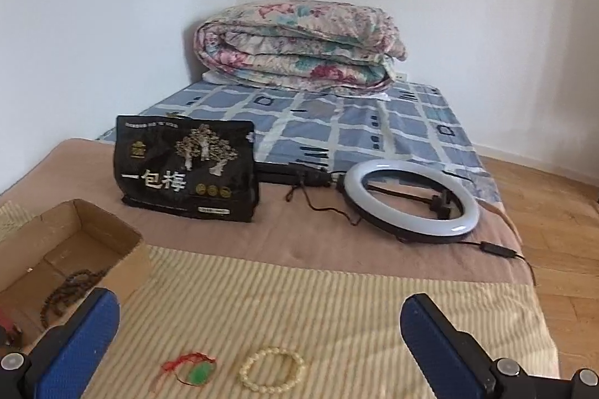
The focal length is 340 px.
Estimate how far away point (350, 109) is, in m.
1.022
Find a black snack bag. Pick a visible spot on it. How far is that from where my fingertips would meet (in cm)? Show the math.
Where the fingertips would meet: pixel (258, 285), depth ~ 12.9 cm
Black snack bag: pixel (178, 166), depth ~ 51.6 cm
Forward = object depth - fingertip depth = 51.6 - 12.9 = 38.7 cm
Right of the fingertips ~ -12.1 cm
Down from the fingertips ~ -7.7 cm
Distance = sqrt(forward**2 + right**2 + down**2) = sqrt(38.7**2 + (-12.1)**2 + (-7.7)**2) = 41.3 cm
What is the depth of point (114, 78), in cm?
87.3
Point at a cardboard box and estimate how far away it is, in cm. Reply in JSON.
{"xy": [77, 236], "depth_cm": 46.6}
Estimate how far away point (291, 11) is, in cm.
104.0
